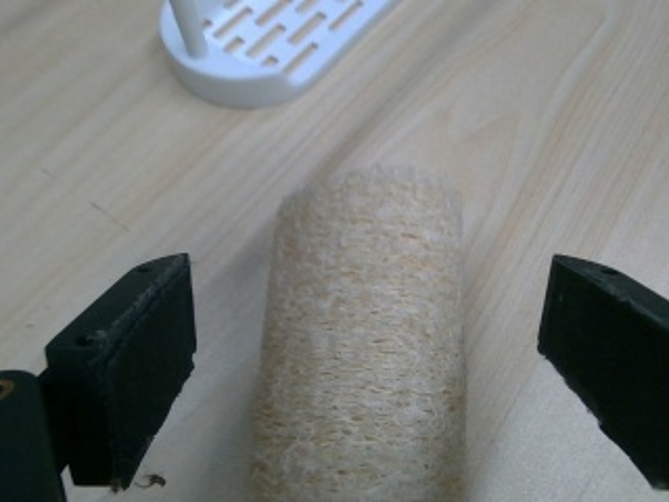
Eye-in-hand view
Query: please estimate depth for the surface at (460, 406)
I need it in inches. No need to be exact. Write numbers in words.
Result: four inches
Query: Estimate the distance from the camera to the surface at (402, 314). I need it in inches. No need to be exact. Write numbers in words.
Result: four inches
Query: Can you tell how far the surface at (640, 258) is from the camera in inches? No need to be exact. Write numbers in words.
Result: six inches
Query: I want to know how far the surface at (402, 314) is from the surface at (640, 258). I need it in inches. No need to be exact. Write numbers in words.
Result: four inches
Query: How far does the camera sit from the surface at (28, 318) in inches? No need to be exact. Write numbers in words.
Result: six inches
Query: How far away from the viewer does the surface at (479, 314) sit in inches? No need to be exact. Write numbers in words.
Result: five inches
